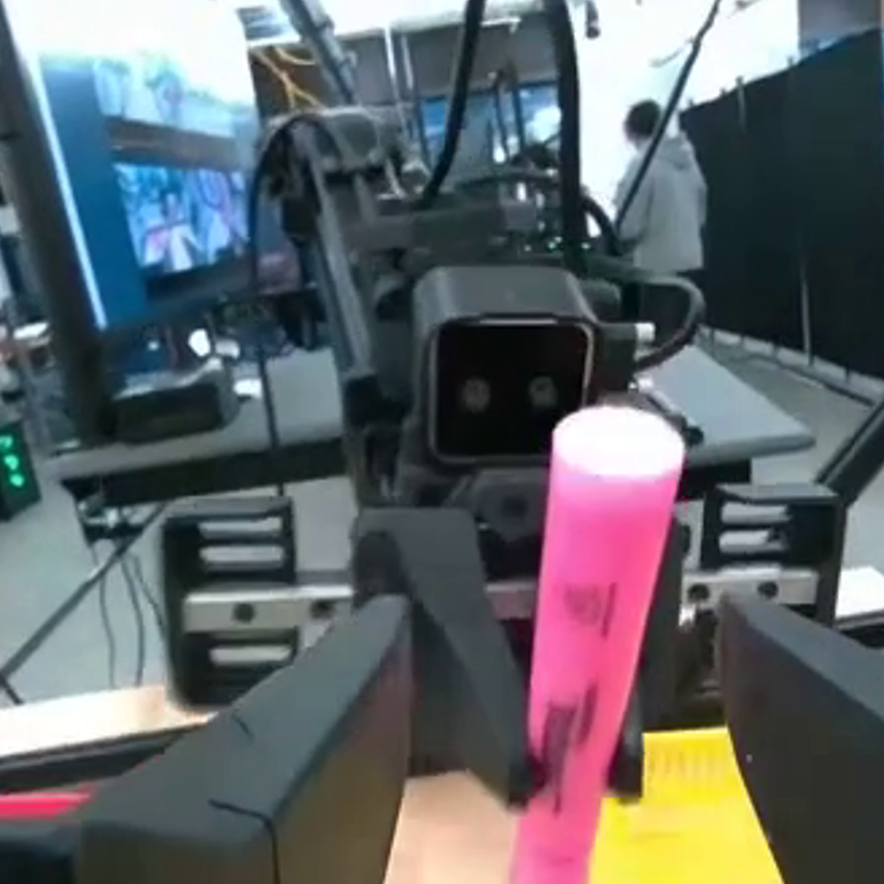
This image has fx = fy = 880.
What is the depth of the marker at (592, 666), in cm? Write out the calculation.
True span ≈ 1.7 cm
Opposite edges: (532, 660), (637, 671)
Span in pixels = √((637 − 532)² + (671 − 660)²) = 106 px
Depth = focal length × true span / span in pixels = 880 × 1.7 / 106 = 14.1 cm
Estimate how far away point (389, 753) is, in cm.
9.0
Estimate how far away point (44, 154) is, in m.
0.787
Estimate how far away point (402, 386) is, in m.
0.299
